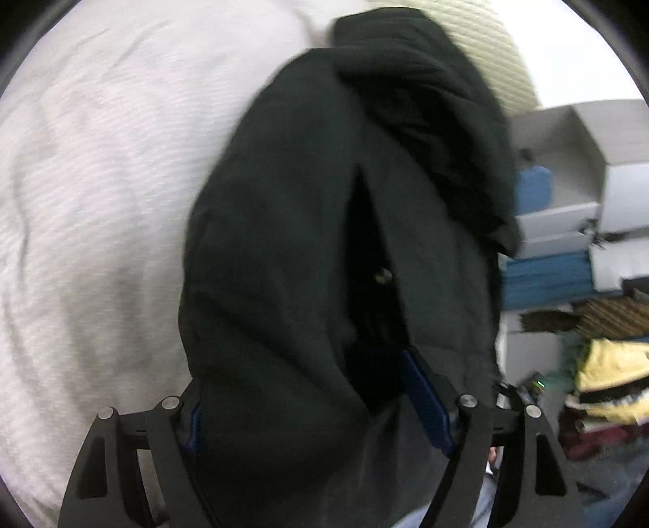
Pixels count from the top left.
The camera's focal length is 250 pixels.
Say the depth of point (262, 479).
about 7.5cm
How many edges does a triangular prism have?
Nine edges
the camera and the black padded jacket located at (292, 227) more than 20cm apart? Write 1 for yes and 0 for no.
0
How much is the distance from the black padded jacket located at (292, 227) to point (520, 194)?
about 138.1cm
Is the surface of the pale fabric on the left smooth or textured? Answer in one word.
Textured
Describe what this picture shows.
A gripper is holding or reaching for a dark garment lying on a white bedcover, with shelves and folded clothes on the right.
